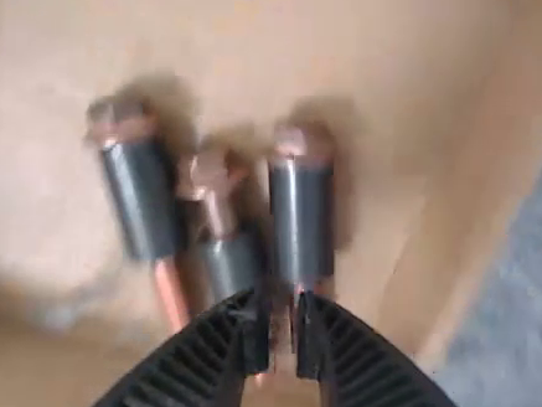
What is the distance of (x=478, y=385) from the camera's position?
0.554ft

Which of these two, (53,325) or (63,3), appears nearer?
(63,3)

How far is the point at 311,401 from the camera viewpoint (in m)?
0.176

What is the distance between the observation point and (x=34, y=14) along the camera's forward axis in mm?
155

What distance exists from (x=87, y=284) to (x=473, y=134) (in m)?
0.121

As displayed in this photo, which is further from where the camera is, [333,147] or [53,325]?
[53,325]

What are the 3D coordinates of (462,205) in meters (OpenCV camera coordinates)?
(0.049, 0.000, 0.139)

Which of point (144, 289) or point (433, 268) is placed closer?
point (433, 268)

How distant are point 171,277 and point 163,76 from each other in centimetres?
5.6

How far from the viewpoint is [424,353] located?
5.49 inches

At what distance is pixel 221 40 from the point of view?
15.1 centimetres

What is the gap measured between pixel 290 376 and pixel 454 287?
67mm

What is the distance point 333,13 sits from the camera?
14.6cm

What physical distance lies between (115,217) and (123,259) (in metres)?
0.013

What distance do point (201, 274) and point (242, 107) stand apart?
5.1 cm

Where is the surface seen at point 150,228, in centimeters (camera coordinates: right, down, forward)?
(-3.2, 0.7, 15.5)

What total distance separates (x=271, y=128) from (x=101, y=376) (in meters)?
0.090

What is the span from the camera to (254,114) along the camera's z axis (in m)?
0.156

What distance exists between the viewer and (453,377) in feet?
0.555

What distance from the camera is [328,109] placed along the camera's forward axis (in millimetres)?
153

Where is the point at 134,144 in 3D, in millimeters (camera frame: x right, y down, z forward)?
(-35, -15, 148)
